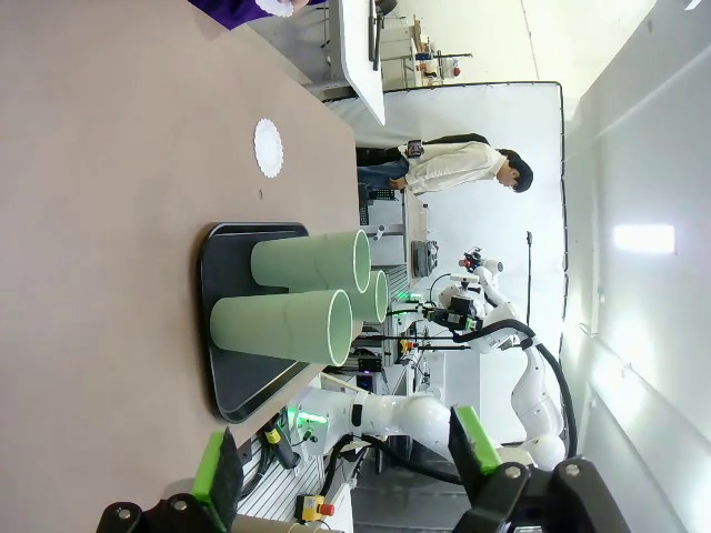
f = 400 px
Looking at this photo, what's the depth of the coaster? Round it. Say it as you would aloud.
twenty-five inches
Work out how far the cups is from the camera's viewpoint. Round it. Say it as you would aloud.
seventeen inches
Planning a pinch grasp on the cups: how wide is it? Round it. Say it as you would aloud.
three inches
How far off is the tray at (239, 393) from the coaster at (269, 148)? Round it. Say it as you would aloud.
fifteen inches
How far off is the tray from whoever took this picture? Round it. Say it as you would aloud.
twenty-one inches
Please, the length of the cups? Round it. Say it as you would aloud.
seven inches
